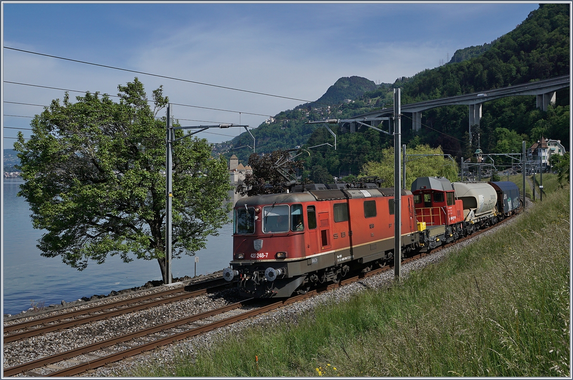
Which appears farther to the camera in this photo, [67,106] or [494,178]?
[494,178]

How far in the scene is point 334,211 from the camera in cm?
1582

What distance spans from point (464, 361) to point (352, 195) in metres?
11.9

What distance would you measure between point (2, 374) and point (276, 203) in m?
8.67

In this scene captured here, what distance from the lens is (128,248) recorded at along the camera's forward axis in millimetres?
20109

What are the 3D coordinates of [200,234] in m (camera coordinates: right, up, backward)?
(-4.63, -2.41, -23.53)

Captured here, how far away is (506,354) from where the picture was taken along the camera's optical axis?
17.0 feet

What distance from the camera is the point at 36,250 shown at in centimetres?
5503

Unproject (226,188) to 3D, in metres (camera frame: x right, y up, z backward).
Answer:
(-3.24, 0.10, -23.48)

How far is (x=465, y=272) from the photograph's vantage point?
41.0 feet

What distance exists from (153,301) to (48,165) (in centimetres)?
911

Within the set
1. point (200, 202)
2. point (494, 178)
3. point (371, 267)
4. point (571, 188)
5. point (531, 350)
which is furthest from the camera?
point (494, 178)

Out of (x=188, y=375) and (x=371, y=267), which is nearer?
(x=188, y=375)

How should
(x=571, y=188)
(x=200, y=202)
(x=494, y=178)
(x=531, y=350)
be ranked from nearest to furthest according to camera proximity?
(x=531, y=350)
(x=571, y=188)
(x=200, y=202)
(x=494, y=178)

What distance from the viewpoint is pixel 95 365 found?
29.5ft

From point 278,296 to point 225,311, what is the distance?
1.78 metres

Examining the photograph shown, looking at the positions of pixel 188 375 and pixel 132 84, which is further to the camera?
pixel 132 84

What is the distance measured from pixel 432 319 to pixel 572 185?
302 cm

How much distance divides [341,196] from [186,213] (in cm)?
1003

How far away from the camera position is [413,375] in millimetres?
5410

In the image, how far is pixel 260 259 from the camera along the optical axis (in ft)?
47.0

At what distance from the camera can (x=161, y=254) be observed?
71.4ft

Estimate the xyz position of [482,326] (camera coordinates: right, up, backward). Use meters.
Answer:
(2.68, -1.86, -5.97)
